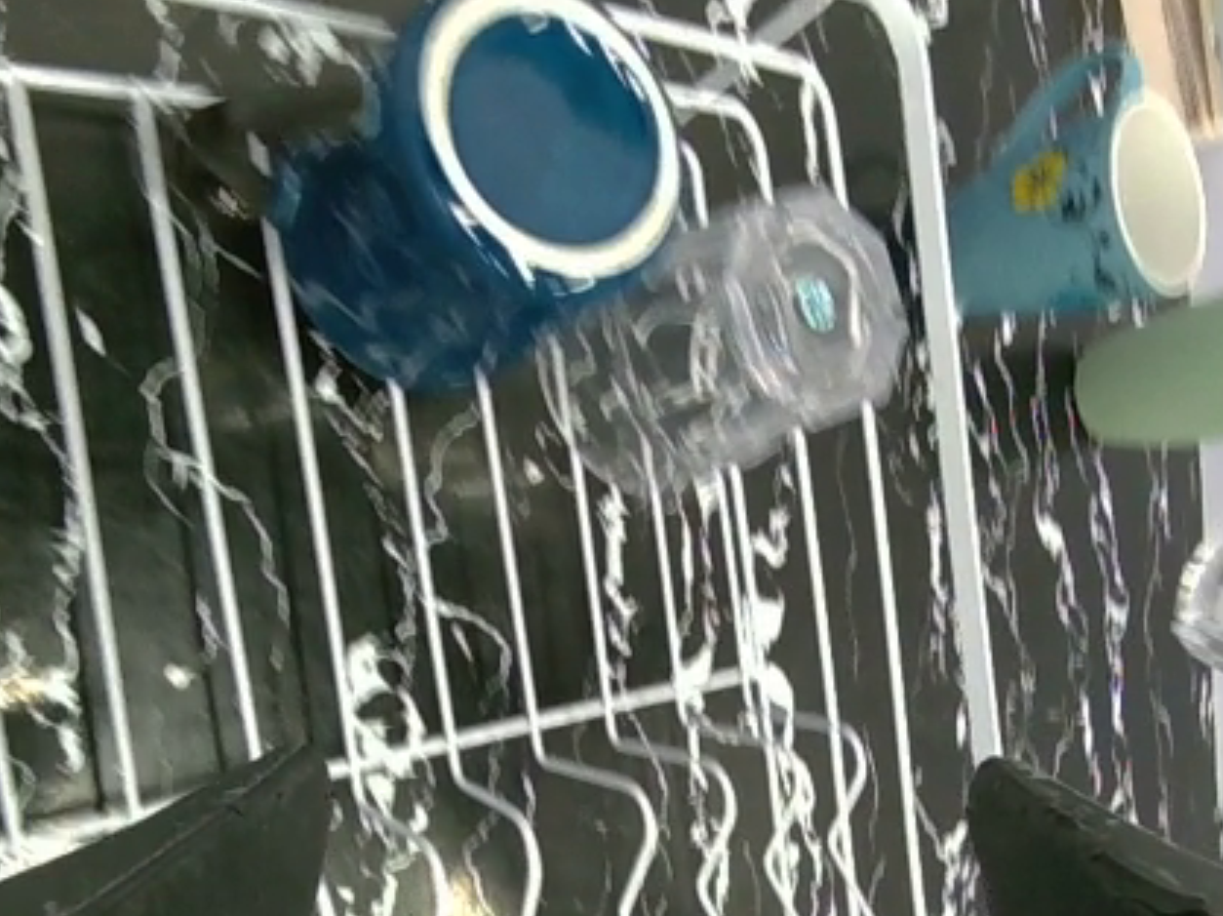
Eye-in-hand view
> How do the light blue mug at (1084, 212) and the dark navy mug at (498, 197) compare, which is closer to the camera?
the dark navy mug
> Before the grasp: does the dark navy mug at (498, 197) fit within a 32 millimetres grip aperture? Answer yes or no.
no
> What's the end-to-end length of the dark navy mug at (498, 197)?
117 millimetres
